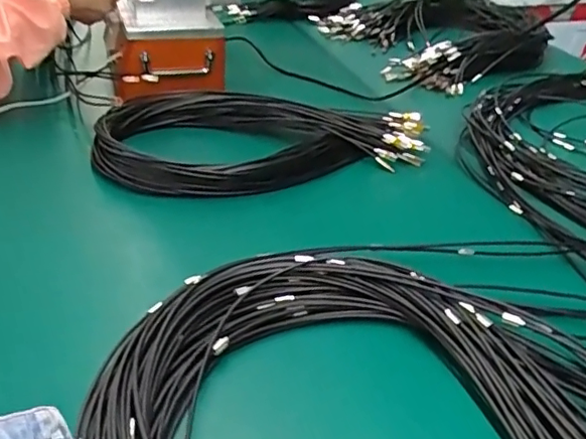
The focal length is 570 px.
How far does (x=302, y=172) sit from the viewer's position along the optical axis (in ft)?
2.433

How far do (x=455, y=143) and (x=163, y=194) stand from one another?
17.69 inches

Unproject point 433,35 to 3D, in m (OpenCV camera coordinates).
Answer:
(0.348, -0.455, 1.405)

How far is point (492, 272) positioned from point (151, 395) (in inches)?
16.01

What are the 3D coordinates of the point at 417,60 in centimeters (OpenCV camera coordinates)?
(24.9, -31.7, 113.5)

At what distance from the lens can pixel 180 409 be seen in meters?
0.428

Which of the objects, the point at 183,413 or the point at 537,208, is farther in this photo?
the point at 537,208

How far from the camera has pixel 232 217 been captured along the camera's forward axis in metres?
0.747

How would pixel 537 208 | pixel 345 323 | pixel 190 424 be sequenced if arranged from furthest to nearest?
1. pixel 537 208
2. pixel 345 323
3. pixel 190 424

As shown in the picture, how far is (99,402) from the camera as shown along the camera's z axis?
1.353 ft

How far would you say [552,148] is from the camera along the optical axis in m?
0.905

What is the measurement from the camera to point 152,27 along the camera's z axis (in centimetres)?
88.7

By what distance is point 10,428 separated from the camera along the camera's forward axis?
0.314 metres

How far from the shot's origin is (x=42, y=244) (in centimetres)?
95.4

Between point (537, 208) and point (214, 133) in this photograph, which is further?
point (214, 133)

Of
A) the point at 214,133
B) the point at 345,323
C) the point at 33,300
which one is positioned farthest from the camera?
the point at 33,300

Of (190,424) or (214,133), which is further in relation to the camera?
(214,133)

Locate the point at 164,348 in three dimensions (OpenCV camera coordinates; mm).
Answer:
(-102, 103, 450)

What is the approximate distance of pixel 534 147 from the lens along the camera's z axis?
2.837ft

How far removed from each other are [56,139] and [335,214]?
1.321 feet

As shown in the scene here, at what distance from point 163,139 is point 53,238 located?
0.922 ft

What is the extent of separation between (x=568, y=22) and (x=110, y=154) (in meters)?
1.792

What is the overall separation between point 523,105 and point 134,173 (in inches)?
27.02
